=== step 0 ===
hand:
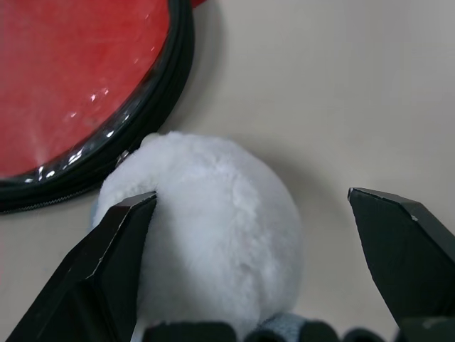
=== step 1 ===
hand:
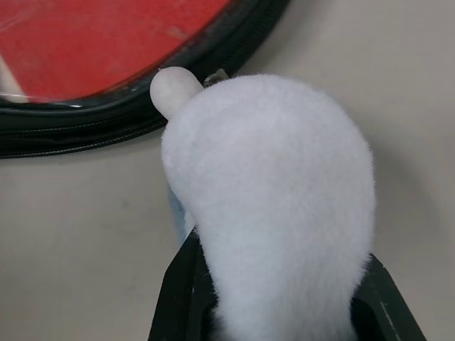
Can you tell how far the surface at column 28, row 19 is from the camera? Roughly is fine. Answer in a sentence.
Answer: Judging by eye, the surface at column 28, row 19 is 15 cm from the camera.
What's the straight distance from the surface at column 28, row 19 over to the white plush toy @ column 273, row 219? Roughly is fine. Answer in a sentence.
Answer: The distance separating the surface at column 28, row 19 and the white plush toy @ column 273, row 219 is roughly 16 cm.
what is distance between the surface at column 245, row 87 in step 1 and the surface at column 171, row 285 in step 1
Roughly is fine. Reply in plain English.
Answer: Straight-line distance, the surface at column 245, row 87 in step 1 to the surface at column 171, row 285 in step 1: 4 cm.
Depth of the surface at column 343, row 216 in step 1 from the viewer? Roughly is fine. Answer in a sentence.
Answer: From where the picture was taken, the surface at column 343, row 216 in step 1 is about 6 cm away.
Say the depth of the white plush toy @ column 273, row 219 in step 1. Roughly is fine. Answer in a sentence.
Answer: The white plush toy @ column 273, row 219 in step 1 has a depth from the camera of 6 cm.
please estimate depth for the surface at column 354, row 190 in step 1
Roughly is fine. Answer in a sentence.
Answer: The distance between the lens and the surface at column 354, row 190 in step 1 is 6 cm.
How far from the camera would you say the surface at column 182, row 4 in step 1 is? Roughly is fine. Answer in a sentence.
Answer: The camera is separated from the surface at column 182, row 4 in step 1 by 14 cm.
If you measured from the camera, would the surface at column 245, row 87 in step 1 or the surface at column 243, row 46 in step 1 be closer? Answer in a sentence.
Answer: Measured from the camera, the closer of the surface at column 245, row 87 in step 1 and the surface at column 243, row 46 in step 1 is the surface at column 245, row 87 in step 1.
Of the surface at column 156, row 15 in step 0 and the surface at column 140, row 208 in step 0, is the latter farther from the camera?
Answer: no
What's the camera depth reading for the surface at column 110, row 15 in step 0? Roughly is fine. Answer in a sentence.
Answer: The surface at column 110, row 15 in step 0 has a depth from the camera of 16 cm.
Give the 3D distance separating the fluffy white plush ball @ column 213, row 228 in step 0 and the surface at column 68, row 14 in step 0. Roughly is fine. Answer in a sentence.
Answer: As the crow flies, the fluffy white plush ball @ column 213, row 228 in step 0 to the surface at column 68, row 14 in step 0 is 16 cm.
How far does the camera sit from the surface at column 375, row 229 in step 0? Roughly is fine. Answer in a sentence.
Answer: The z-distance from the camera to the surface at column 375, row 229 in step 0 is 9 cm.
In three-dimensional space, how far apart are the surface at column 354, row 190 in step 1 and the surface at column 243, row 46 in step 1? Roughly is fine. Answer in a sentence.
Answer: Going straight from the surface at column 354, row 190 in step 1 to the surface at column 243, row 46 in step 1 covers 9 cm.
